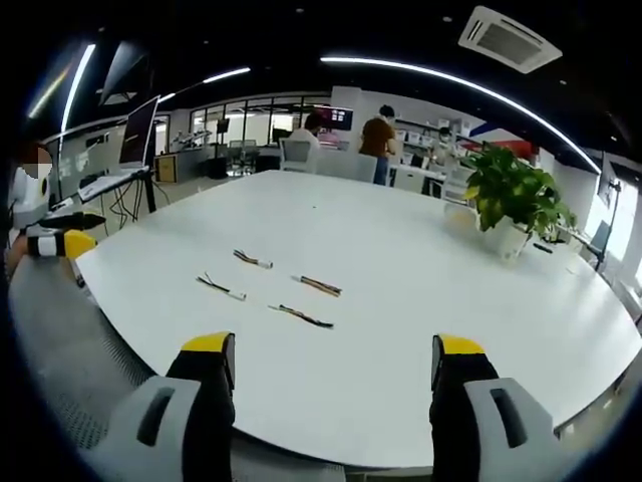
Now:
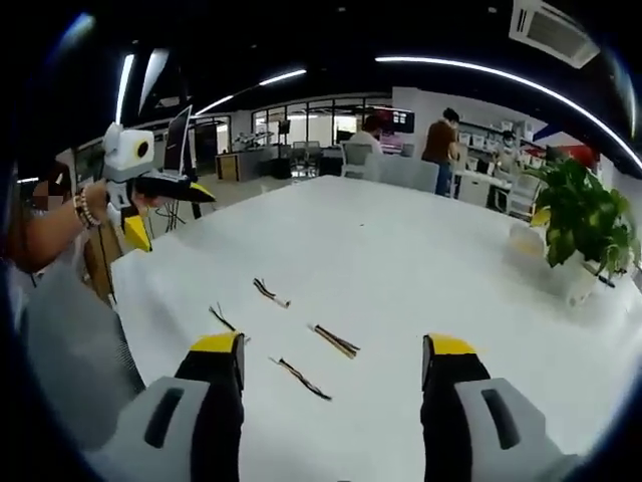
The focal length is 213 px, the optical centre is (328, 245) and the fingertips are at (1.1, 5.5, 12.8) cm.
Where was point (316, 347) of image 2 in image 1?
[305, 292]
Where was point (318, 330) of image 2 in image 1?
[303, 280]
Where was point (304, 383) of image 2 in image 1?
[306, 319]
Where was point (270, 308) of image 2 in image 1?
[255, 271]
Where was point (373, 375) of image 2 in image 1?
[359, 306]
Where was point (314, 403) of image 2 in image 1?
[319, 332]
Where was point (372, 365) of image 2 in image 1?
[357, 300]
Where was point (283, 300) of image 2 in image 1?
[267, 262]
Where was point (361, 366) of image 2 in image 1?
[347, 301]
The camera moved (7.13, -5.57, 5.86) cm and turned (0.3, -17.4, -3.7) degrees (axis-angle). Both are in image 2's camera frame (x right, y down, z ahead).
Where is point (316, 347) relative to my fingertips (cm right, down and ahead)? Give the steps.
Match in image 1: (305, 292)
Lens distortion: too large to triangulate
Depth by eye ≈ 24.7 cm
Right of the camera ≈ -1.5 cm
Down from the camera ≈ 12.9 cm
Offset = (right, down, depth) - fingertips = (-1.5, 12.9, 24.7) - (1.1, 5.5, 12.8) = (-2.6, 7.4, 11.9) cm
Between the fingers? no
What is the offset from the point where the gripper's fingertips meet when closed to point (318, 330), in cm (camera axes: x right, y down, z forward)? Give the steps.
Match in image 1: (303, 280)
Lens distortion: small
Without the rotation = (303, 280) rotated by (-0.3, 17.4, 3.7) degrees = (366, 282)
Disparity in x = 366 - 318 = 48 px
Pixels from centre = 366 - 328 = 38 px
Depth = (focal length · move right - pixels from centre · move ahead) / disparity = (213 · 7.13 - 38 · 5.86) / 48 = (1518.69 - 222.68) / 48 = 1296.01 / 48 = 27.0 cm
Right of the camera ≈ -1.4 cm
Down from the camera ≈ 11.4 cm
Offset = (right, down, depth) - fingertips = (-1.4, 11.4, 27.0) - (1.1, 5.5, 12.8) = (-2.5, 5.9, 14.2) cm
Between the fingers? no
